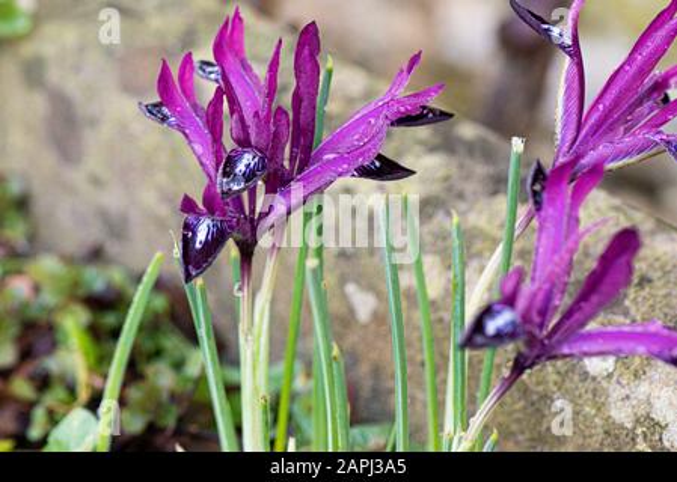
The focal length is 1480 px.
The overall length of the purple petal @ (349, 146) works out to 2.4 inches.
Comparing the pointed petal tip @ (493, 329) with the purple petal @ (349, 146), the object at greater depth is the purple petal.
From the image, the width of the pointed petal tip @ (493, 329) is estimated at 0.4 inches.
Edge to edge, the purple petal @ (349, 146) spans 0.4 inches.
The real-world distance between the purple petal @ (349, 146) and the pointed petal tip @ (493, 329) is approximately 3.4 inches.
